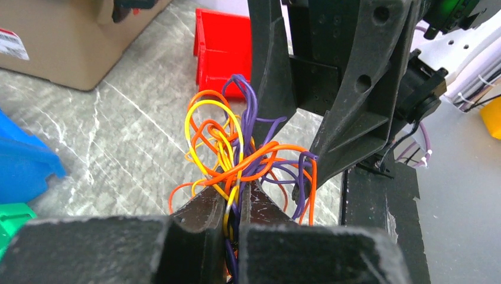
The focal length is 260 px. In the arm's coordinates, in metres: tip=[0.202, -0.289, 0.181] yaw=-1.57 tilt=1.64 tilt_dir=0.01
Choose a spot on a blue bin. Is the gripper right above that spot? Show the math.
Blue bin: at (30, 163)
Where the gripper would land: (209, 265)
Offset right in the picture ≈ -0.177 m
Offset up in the picture ≈ 0.053 m
Picture right, in the arm's axes = (cos(yaw), sin(yaw)) = (cos(-1.57), sin(-1.57)) = (0.001, -1.000)
Picture up, in the arm's axes = (-sin(yaw), cos(yaw)) = (1.000, 0.001)
Move = offset right · picture right + offset up · picture up = -0.177 · (0.001, -1.000) + 0.053 · (1.000, 0.001) = (0.053, 0.177) m
Target = tip + move = (0.202, -0.289) + (0.053, 0.177) = (0.255, -0.112) m
Length of the move = √(0.053² + 0.177²) = 0.185 m
Lined up (within 0.02 m)? 0.185 ≥ 0.02, so no
